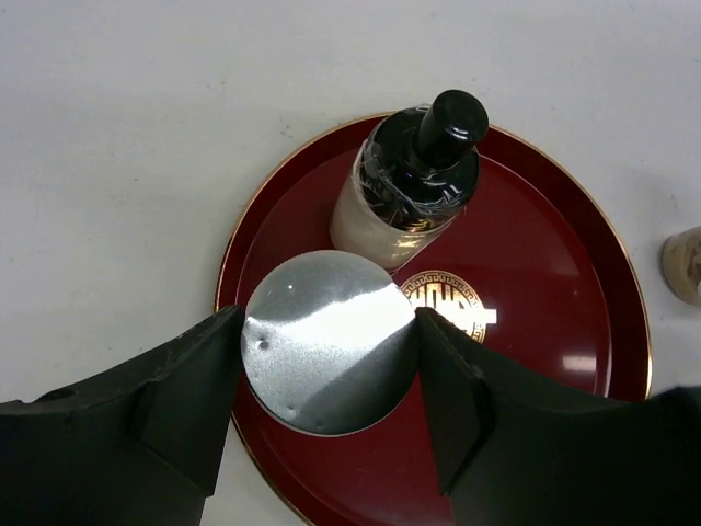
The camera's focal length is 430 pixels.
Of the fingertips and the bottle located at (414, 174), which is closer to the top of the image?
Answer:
The bottle located at (414, 174) is closer to the top edge than the fingertips.
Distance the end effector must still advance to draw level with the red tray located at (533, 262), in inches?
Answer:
Roughly 5.1 inches.
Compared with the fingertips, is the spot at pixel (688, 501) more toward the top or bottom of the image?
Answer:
The spot at pixel (688, 501) is nearer the bottom of the image than the fingertips.
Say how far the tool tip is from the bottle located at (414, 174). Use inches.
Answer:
Approximately 3.3 inches.
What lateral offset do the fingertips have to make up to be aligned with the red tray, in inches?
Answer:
Should be 6.0 inches to the right.
